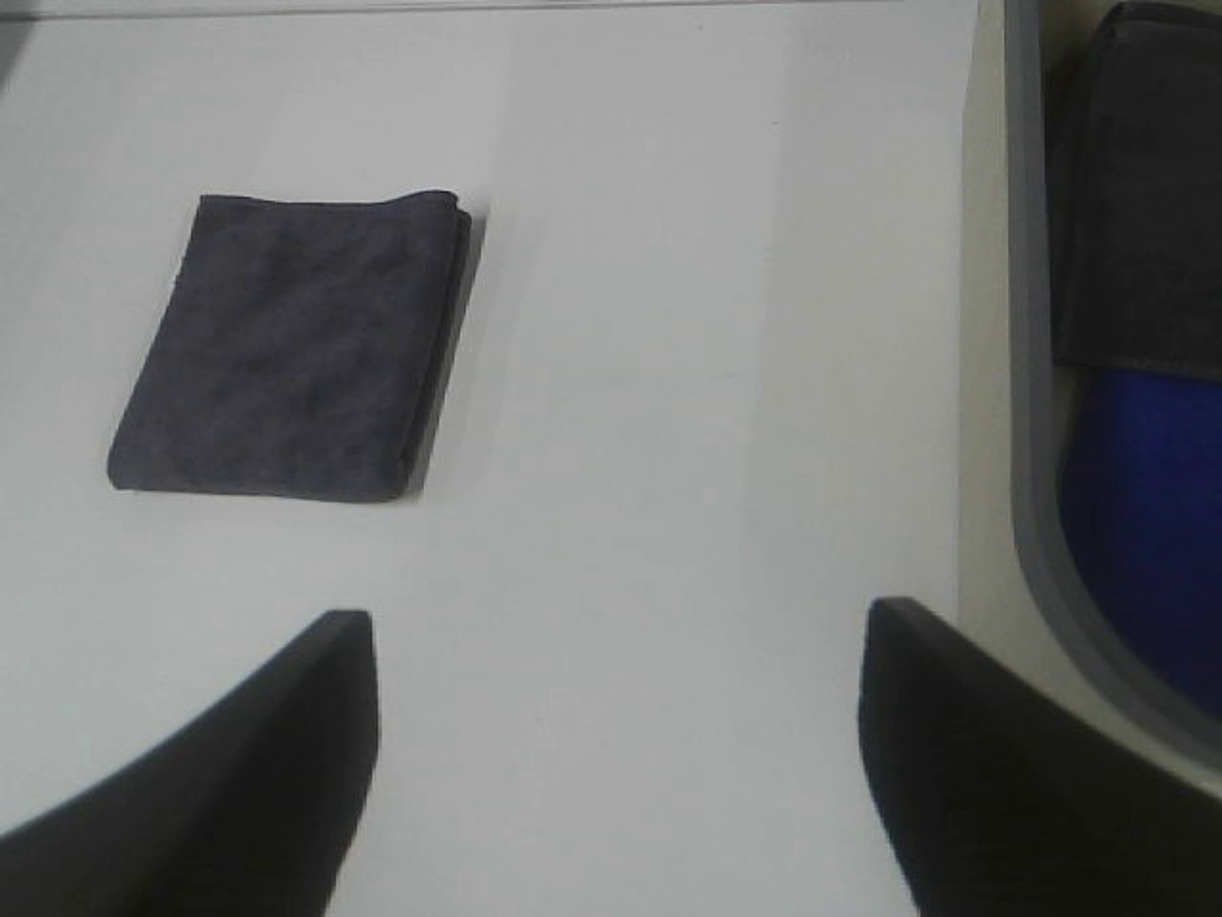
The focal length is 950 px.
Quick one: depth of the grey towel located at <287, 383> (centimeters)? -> Approx. 45.4 centimeters.
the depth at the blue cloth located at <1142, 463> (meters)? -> Approx. 0.377 meters.
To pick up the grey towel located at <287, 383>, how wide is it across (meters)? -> Approx. 0.146 meters.
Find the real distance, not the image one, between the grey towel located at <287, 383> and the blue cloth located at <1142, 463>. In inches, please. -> Approx. 14.6 inches.
